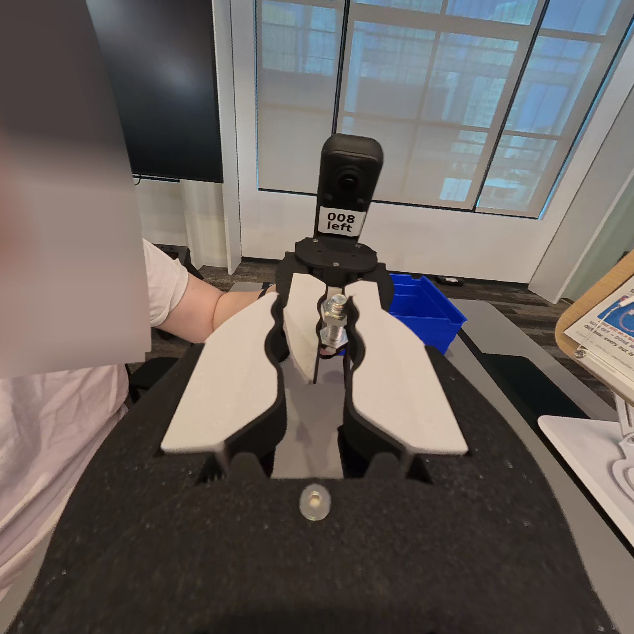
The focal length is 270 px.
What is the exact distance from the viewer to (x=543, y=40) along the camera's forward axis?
2.163 m

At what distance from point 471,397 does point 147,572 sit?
0.078 m

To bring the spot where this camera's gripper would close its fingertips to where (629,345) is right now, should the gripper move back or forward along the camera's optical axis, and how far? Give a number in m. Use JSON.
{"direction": "forward", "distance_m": 0.165}

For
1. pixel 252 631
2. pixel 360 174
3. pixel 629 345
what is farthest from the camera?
pixel 629 345

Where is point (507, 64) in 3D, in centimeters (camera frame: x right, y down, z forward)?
(160.8, -212.6, 224.3)

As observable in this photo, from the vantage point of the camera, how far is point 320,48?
2.207 m

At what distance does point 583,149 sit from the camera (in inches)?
96.94

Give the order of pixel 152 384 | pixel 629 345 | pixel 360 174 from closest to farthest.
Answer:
1. pixel 360 174
2. pixel 629 345
3. pixel 152 384

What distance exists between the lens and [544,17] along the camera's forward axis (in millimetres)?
2100

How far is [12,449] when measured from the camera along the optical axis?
24.4cm

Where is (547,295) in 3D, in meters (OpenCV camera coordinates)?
(2.496, -0.238, 2.878)

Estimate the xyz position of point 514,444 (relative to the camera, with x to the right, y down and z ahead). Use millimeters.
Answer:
(47, 30, 63)

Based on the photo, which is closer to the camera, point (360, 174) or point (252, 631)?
point (252, 631)

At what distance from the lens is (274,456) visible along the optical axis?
33.3 cm

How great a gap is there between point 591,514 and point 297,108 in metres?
3.006

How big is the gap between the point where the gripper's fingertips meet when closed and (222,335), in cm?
6.0

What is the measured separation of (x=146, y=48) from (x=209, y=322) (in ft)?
5.052

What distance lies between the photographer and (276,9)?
82.56 inches

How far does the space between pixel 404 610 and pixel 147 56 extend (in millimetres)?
1860

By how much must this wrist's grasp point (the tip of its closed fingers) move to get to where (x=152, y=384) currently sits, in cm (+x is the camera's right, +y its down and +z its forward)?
(-33.9, 14.9, 40.6)

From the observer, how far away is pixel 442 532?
45 millimetres

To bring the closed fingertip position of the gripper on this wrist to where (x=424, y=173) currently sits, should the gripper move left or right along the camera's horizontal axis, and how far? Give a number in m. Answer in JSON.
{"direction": "right", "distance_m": 1.074}

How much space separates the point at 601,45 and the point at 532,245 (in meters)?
1.611

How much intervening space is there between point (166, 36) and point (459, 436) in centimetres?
182.1

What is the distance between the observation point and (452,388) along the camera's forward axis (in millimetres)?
77

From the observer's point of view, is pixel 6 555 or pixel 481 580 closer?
pixel 481 580

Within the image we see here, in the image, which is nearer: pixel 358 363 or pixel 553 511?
pixel 553 511
